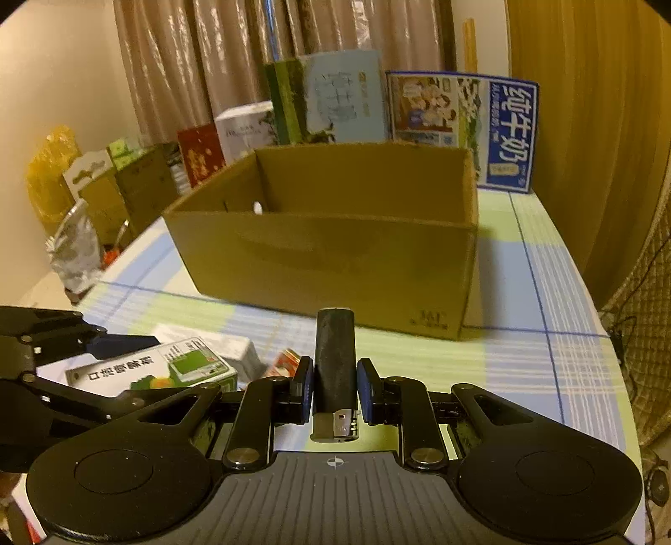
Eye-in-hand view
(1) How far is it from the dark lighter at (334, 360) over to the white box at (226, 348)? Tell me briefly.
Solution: About 174 mm.
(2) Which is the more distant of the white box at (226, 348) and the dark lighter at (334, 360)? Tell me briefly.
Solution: Probably the white box.
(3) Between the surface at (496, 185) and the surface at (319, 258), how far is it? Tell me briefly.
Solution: That's roughly 445 mm.
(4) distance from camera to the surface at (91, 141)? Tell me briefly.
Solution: 1268 mm from the camera.
